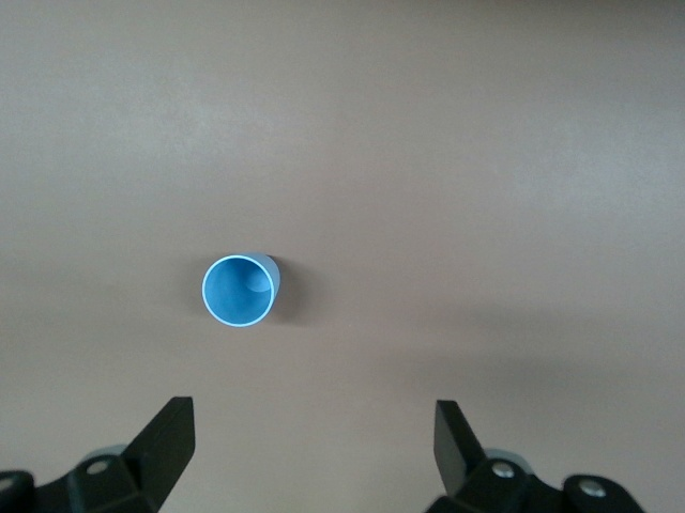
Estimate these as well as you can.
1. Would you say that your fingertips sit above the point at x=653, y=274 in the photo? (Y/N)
N
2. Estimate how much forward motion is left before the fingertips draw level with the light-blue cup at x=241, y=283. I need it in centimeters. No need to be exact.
~37 cm
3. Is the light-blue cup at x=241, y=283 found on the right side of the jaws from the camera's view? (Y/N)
N
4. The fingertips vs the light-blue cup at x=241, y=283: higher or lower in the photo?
lower
